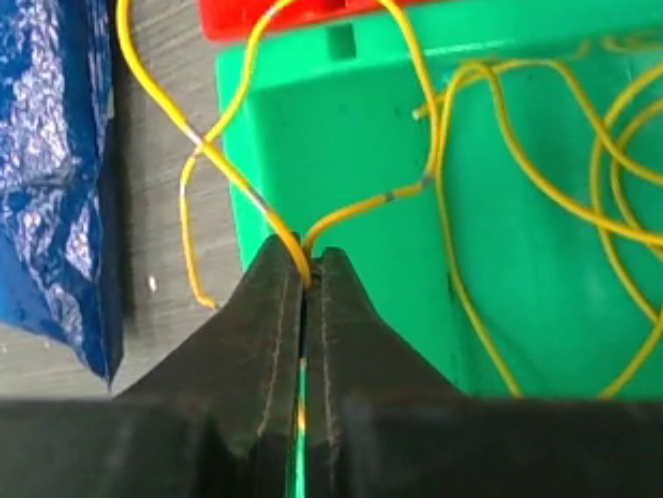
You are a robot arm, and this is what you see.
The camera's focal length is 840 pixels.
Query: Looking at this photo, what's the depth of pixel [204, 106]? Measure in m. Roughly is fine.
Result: Approximately 0.29 m.
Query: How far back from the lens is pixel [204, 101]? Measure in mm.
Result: Estimated at 285 mm.
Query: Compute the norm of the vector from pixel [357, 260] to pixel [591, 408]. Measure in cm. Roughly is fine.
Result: I'd say 17 cm.
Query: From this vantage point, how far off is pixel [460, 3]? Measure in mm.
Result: 143 mm from the camera.
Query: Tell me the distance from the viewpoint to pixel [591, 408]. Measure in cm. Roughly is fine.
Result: About 4 cm.
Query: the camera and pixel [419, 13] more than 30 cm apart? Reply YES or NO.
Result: NO
